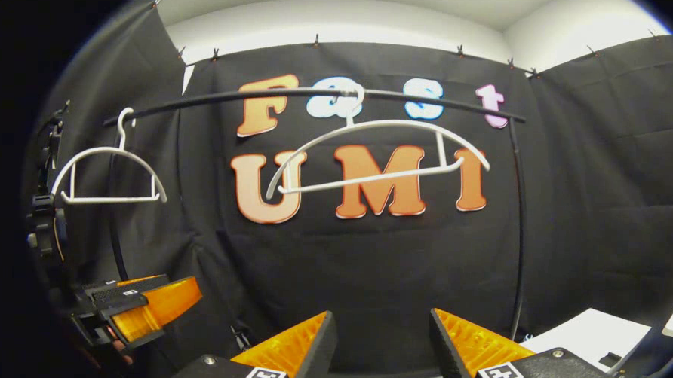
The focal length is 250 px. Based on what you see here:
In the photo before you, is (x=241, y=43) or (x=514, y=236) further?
(x=241, y=43)

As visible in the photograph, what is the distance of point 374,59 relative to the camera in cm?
112.6

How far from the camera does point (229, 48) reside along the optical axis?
4.247ft

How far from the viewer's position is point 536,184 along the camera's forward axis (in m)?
1.04

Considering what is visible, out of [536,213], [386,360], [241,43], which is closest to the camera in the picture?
[386,360]

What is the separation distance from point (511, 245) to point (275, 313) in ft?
3.55

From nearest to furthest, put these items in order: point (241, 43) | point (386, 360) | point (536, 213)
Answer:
point (386, 360)
point (536, 213)
point (241, 43)

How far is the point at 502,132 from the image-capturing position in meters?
1.03

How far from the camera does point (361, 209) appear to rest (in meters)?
0.86

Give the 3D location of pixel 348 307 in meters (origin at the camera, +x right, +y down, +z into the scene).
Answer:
(0.028, 0.500, 0.799)

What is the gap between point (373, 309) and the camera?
2.613 ft

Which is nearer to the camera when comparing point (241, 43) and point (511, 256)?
point (511, 256)

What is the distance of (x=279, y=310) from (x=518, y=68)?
2.19 meters

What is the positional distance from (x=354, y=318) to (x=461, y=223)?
608 mm

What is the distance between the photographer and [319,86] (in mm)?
1084

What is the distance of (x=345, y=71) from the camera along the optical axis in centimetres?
111.0

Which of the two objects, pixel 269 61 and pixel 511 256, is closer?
pixel 511 256

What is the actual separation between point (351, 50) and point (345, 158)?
0.77 metres

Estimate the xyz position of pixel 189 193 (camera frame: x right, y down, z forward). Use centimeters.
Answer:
(-61.4, 1.0, 86.8)

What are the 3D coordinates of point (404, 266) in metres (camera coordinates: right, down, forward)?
(0.247, 0.329, 0.822)

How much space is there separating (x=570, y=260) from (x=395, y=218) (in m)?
1.15

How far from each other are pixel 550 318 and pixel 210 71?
2636 mm

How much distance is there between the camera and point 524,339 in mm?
877
